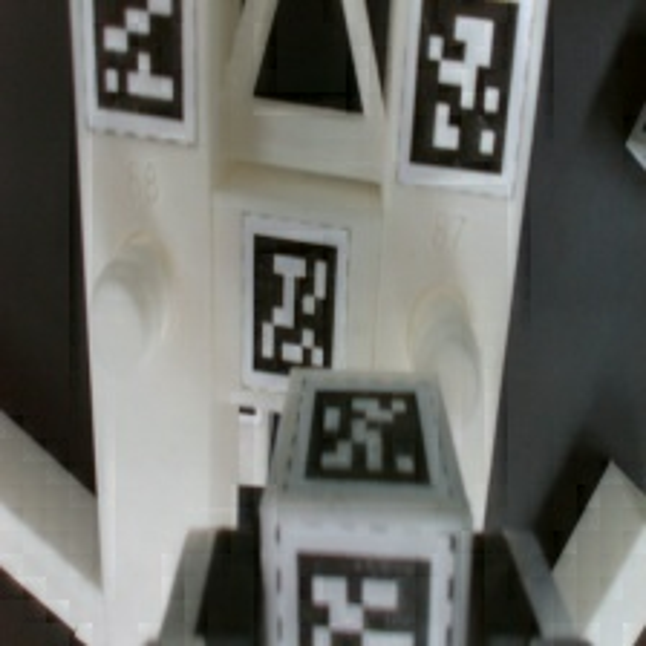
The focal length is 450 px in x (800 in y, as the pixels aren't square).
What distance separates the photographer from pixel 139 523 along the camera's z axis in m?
0.110

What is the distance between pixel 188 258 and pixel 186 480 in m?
0.031

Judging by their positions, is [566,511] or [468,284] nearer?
[468,284]

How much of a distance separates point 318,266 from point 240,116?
0.025 metres

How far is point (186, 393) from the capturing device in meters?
0.103

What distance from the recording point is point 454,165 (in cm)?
9.5

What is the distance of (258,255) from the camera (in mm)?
98

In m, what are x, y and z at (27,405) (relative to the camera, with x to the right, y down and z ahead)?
(-0.150, 0.025, 0.228)

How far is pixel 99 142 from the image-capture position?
9.1 centimetres

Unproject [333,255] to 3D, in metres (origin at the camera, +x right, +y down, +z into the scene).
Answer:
(0.001, -0.008, 0.098)

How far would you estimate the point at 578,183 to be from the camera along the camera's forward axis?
19.3cm

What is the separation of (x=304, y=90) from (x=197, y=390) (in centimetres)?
11.1

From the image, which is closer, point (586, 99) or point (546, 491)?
point (586, 99)

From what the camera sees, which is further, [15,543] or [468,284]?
[15,543]

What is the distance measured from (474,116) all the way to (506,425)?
145mm

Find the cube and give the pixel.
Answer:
(361, 477)

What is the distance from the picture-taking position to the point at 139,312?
0.280ft

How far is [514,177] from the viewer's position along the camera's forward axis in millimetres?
95
